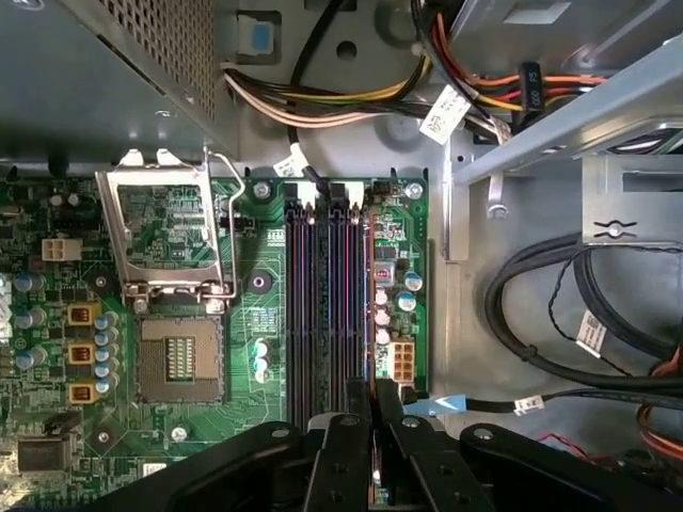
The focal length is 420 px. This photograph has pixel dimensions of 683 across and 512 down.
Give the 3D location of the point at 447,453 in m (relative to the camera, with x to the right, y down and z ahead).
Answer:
(0.024, 0.043, 0.094)

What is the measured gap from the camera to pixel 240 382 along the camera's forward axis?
7.92 inches

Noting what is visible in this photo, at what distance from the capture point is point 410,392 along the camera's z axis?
0.625 feet

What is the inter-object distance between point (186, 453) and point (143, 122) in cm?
15.2

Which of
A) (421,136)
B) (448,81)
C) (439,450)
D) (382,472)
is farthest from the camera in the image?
(421,136)

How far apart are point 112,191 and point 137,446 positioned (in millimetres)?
121

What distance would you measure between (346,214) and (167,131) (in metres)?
0.08

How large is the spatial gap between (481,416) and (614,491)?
143 millimetres

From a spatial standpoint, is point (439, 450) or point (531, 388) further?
point (531, 388)

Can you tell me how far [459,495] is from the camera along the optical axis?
3.06 inches

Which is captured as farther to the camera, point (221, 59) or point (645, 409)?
point (645, 409)

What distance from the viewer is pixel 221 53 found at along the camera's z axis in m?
0.18

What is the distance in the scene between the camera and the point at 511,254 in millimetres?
217

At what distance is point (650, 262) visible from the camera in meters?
0.22

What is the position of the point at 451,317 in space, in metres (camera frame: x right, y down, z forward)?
(0.056, 0.029, 0.217)

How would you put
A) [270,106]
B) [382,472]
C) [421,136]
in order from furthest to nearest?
[421,136], [270,106], [382,472]

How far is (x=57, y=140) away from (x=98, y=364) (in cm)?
9.9

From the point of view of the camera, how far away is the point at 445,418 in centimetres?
21.7

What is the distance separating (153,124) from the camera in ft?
0.47

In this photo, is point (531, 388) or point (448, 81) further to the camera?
point (531, 388)

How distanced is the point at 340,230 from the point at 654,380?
0.511 feet

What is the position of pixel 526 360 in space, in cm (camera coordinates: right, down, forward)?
(9.1, 4.9, 20.7)

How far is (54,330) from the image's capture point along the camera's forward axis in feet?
0.65
